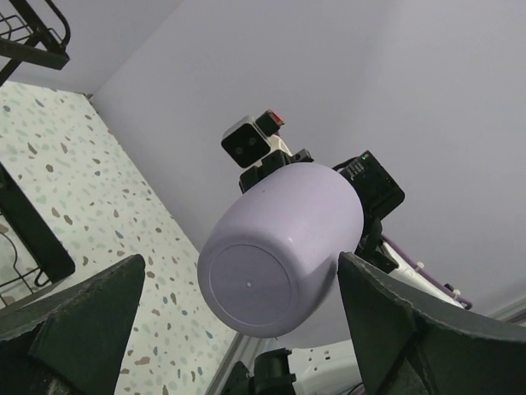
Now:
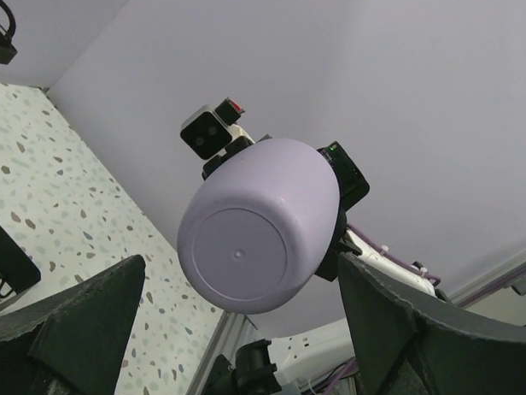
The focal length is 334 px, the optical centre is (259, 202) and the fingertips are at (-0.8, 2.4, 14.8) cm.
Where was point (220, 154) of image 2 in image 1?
[257, 165]
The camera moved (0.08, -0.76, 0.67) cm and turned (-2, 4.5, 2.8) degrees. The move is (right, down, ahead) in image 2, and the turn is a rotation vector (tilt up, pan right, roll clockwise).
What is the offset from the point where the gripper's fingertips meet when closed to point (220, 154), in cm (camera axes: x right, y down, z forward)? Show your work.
In image 1: (257, 165)
Lens distortion: small
Corrected for the turn = (257, 165) rotated by (2, -4.5, -2.8) degrees = (229, 154)
Shift in x = 229 - 220 = 9 px, too small to triangulate
Depth ~ 34.3 cm
Right of the camera = (x - centre x) * depth / focal length = (220 - 259) * 34.3 / 334 = -4.0 cm
Down from the camera = (y - centre y) * depth / focal length = (154 - 202) * 34.3 / 334 = -4.9 cm
From the fingertips = (right, down, depth) - fingertips = (-4.0, -4.9, 34.3) - (-0.8, 2.4, 14.8) = (-3.2, -7.3, 19.5) cm
If I closed now, would that point be between the fingertips? no
